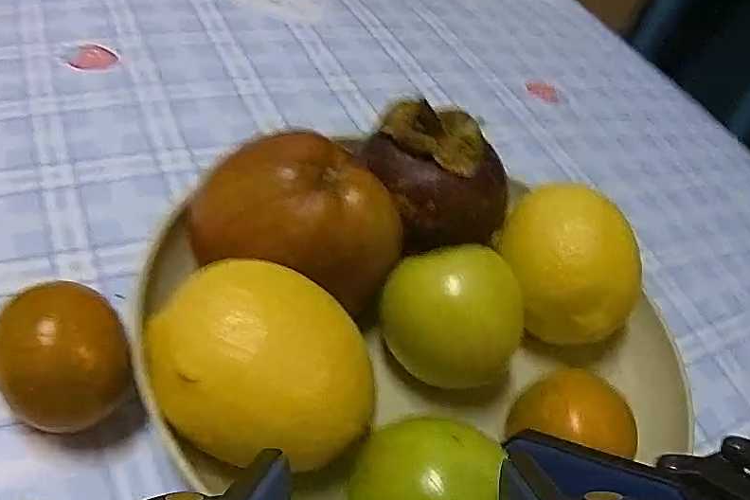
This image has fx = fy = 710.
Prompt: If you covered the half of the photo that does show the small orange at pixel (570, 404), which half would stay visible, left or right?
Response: left

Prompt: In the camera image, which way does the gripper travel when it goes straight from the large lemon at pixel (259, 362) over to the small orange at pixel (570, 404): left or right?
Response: right

